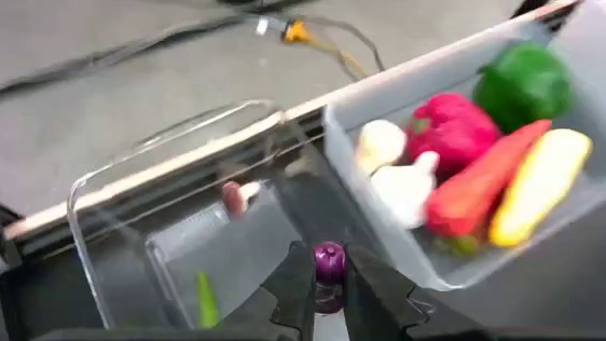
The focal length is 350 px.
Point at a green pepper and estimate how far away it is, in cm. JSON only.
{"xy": [525, 85], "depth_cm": 32.4}
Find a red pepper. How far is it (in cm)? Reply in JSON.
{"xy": [452, 127], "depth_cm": 30.5}
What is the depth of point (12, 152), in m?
1.275
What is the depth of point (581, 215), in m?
0.349
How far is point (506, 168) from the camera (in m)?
0.292
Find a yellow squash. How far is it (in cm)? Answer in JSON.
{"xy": [537, 183], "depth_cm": 28.3}
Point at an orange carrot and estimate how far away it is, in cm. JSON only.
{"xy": [478, 187], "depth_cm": 28.1}
